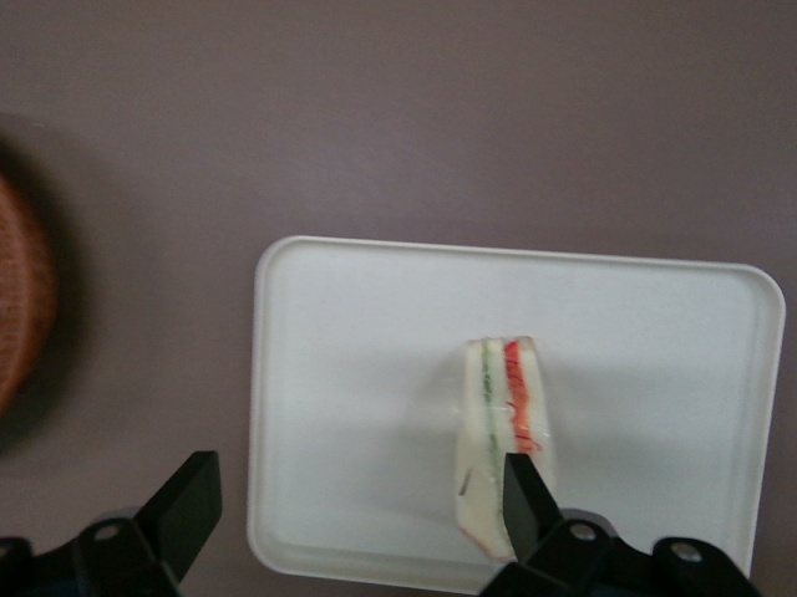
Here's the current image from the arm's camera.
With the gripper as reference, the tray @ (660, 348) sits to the right.
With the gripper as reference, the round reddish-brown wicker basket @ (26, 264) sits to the left.
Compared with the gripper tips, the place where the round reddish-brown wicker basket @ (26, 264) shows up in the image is higher.
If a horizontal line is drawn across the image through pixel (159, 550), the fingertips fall above it.
